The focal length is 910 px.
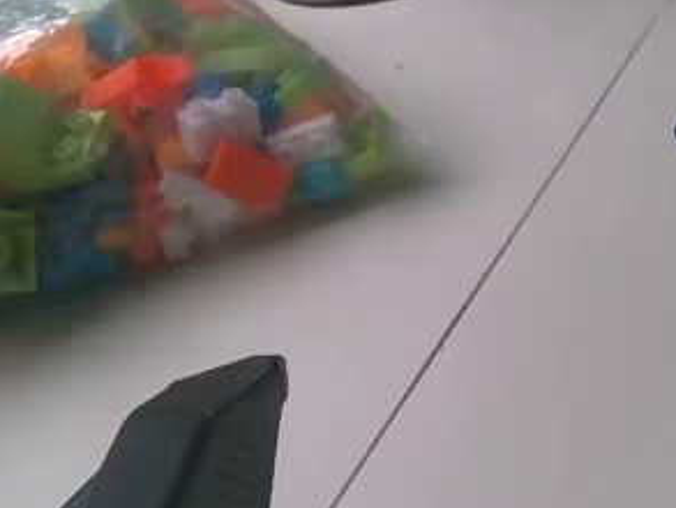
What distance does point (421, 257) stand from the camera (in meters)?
0.327

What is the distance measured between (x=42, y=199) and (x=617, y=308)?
19.6 centimetres

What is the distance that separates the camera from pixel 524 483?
0.239 m

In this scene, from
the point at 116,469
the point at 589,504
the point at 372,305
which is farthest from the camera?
the point at 372,305

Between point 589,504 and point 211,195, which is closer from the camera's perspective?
point 589,504

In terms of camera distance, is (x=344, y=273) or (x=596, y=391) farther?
(x=344, y=273)

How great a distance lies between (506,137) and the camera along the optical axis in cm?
37.4

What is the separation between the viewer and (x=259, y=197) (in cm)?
33.3

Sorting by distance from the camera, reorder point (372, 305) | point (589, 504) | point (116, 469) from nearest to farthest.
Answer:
point (116, 469) → point (589, 504) → point (372, 305)

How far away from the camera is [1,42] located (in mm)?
343

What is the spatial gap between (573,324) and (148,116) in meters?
0.168

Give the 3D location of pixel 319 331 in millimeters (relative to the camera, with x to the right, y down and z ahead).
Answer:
(-6, 27, 309)

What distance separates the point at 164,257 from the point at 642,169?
0.590 ft

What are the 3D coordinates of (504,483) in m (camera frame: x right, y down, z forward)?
(0.045, 0.063, 0.241)

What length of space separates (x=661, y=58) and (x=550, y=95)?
0.054 meters

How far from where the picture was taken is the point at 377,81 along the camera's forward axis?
434 millimetres

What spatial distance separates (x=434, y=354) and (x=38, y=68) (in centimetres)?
17.4

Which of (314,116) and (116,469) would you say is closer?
(116,469)

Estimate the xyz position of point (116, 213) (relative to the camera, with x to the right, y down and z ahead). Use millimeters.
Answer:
(-77, -14, 329)

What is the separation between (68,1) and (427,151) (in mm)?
150

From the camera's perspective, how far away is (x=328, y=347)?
0.301 meters

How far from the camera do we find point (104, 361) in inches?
12.70

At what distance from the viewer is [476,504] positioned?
0.238 meters
